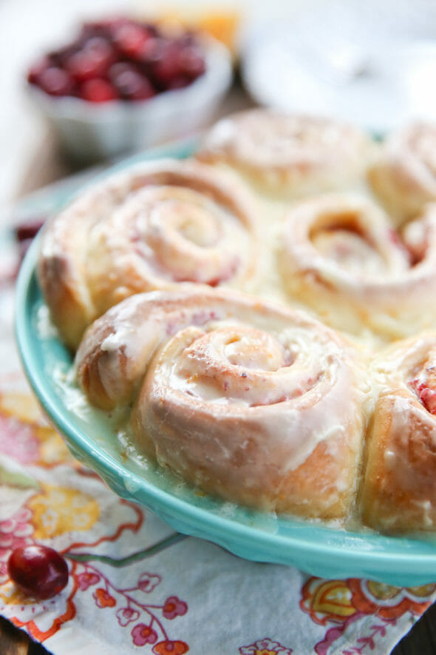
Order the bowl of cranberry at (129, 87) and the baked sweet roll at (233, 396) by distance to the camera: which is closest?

The baked sweet roll

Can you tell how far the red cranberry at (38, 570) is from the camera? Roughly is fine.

About 328 millimeters

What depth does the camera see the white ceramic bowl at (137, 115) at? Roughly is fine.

About 509 millimeters

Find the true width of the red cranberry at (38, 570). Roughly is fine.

About 16 millimeters

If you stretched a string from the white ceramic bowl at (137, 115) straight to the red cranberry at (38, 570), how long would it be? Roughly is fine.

About 257 millimeters

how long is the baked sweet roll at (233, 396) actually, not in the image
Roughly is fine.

About 93 millimeters

